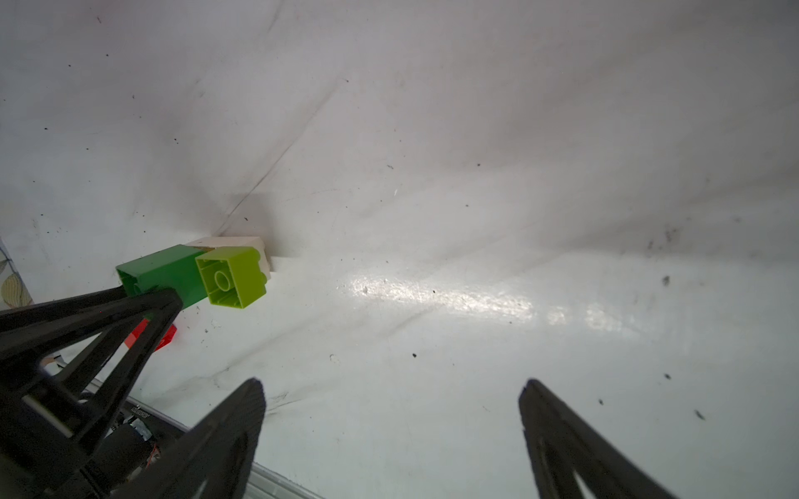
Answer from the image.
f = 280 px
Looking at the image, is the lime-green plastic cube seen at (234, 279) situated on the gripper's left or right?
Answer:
left
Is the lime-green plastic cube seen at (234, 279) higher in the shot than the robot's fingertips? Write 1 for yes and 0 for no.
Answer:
1
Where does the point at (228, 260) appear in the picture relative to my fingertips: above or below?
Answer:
above
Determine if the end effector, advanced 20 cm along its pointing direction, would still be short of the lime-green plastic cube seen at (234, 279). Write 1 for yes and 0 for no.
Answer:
0
